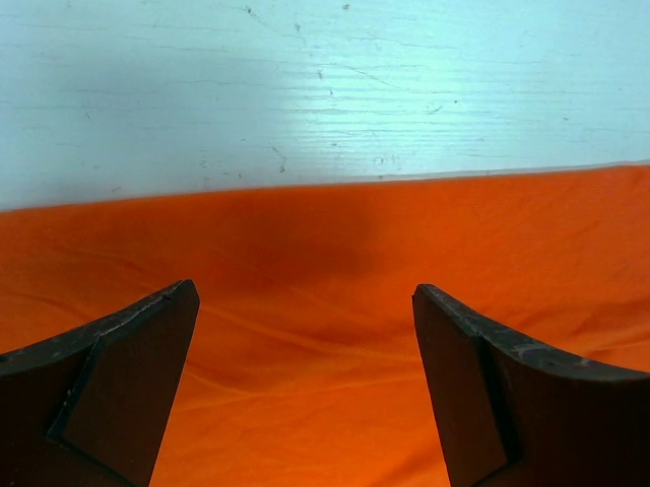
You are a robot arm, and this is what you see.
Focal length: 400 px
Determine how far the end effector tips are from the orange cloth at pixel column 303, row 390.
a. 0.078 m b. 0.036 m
a

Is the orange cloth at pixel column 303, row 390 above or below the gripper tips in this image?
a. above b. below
b

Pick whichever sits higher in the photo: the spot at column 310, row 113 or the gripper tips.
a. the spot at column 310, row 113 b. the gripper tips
a

